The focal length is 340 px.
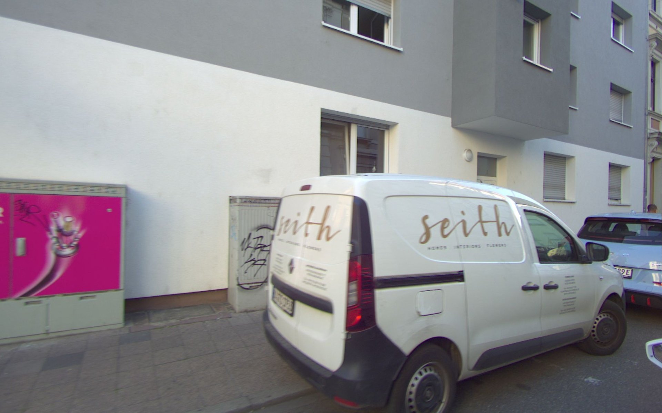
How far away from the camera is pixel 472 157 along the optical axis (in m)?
7.96

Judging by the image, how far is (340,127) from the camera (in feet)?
21.6

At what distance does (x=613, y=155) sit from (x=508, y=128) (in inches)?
274

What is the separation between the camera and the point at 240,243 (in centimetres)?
473

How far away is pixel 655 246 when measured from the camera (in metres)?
4.87

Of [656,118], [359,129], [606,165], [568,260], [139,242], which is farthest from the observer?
[656,118]

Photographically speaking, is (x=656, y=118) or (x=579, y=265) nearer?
(x=579, y=265)

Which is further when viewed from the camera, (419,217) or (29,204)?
(29,204)

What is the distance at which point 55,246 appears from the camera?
368cm

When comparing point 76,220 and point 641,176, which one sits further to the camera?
point 641,176

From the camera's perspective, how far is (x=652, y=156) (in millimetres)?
14420

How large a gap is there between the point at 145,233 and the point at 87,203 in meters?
0.84

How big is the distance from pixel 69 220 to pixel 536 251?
4.79 m

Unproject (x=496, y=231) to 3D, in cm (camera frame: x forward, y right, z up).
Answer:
(278, 134, -18)

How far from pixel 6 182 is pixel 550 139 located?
1159 centimetres

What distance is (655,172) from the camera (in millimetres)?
14359

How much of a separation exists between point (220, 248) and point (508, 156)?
293 inches

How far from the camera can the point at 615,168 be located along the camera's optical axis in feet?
41.7

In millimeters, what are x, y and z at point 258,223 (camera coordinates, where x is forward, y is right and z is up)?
(4861, -1071, -196)

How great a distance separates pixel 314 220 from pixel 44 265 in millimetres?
3183

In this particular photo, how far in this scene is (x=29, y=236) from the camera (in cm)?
357

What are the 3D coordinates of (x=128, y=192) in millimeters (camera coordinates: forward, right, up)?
(4436, -2674, 206)

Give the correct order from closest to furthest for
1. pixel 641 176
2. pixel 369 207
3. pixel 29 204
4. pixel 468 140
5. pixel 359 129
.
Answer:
pixel 369 207
pixel 29 204
pixel 468 140
pixel 359 129
pixel 641 176
